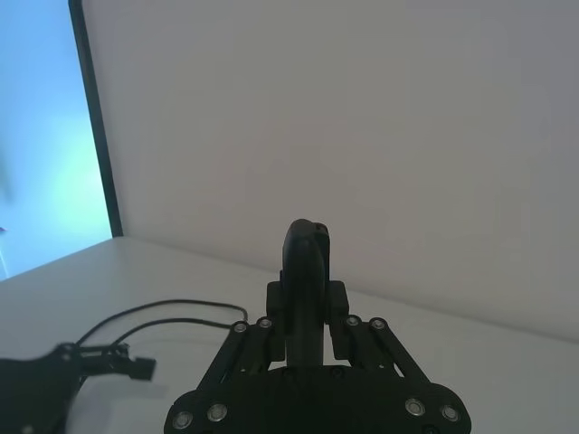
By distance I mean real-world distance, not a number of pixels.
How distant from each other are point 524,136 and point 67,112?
102.6cm

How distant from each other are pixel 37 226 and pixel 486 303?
132.5 centimetres

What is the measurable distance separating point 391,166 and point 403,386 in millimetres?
457

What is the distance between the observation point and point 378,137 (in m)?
0.526

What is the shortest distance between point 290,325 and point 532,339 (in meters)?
0.457

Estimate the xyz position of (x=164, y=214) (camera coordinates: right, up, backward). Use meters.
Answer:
(-0.280, 0.005, -0.782)

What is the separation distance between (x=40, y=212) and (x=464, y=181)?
1245 mm

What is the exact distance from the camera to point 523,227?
1.576 ft

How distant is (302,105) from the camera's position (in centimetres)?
56.1

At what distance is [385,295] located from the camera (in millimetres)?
603

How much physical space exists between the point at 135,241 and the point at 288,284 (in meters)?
0.701

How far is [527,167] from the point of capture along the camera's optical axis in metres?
0.455

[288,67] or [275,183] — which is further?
[275,183]

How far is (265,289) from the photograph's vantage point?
0.573 metres

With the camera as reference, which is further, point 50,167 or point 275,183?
point 50,167

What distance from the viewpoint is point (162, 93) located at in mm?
675

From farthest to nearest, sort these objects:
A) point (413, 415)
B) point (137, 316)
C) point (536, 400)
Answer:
point (137, 316) > point (536, 400) > point (413, 415)

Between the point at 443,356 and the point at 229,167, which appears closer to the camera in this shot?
the point at 443,356

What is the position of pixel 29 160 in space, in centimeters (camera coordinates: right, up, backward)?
(-80.5, 17.4, -108.2)

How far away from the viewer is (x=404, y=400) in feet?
0.339

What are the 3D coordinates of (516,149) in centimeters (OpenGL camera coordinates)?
(28.9, 8.7, -45.4)

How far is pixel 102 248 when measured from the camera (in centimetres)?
74.1

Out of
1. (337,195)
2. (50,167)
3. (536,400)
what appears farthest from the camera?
(50,167)
